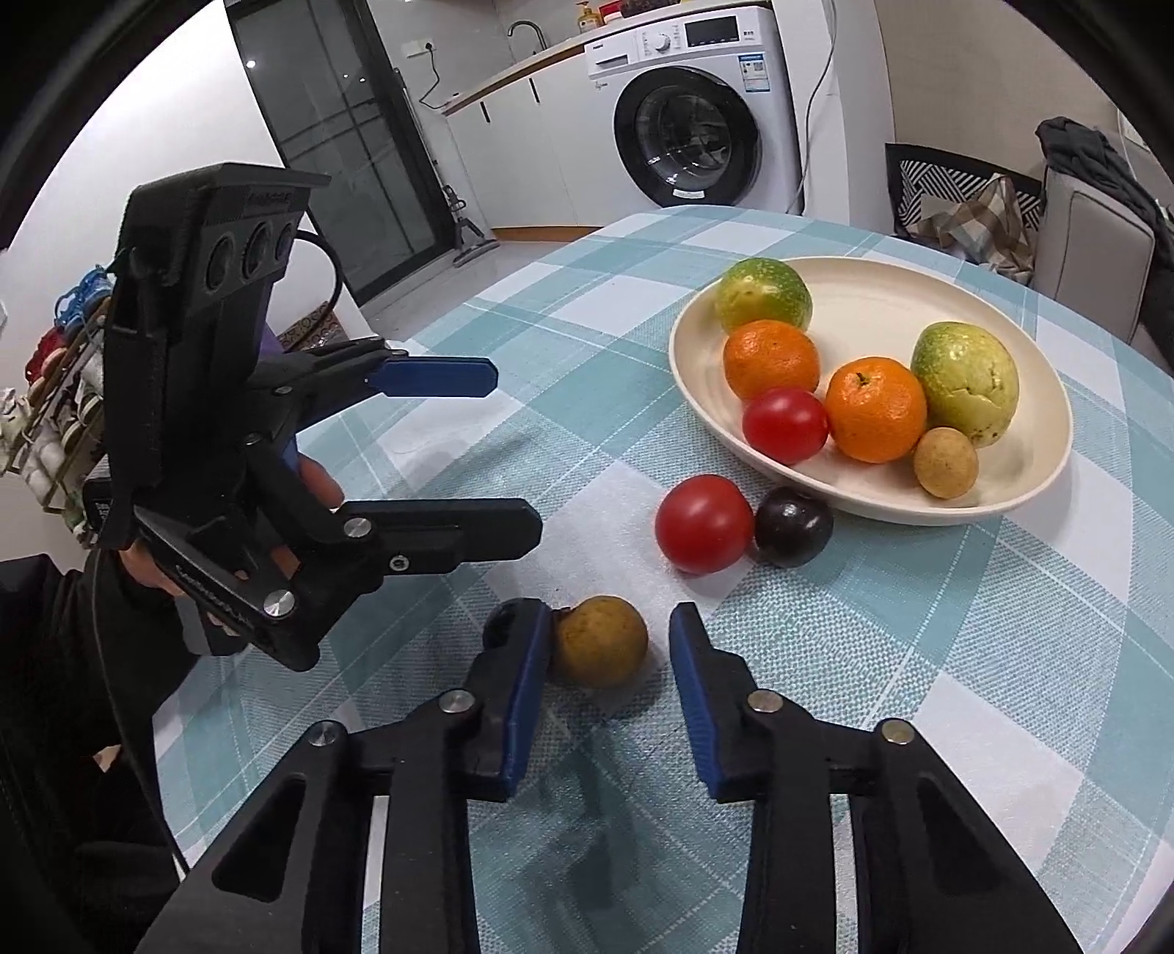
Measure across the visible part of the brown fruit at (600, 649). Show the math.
True size ≈ 2.7 cm
Endpoints: (600, 595), (600, 689)
Apparent size = 689 − 595 = 94 px
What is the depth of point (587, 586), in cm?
15.8
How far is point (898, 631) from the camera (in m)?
0.117
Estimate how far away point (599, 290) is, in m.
0.312
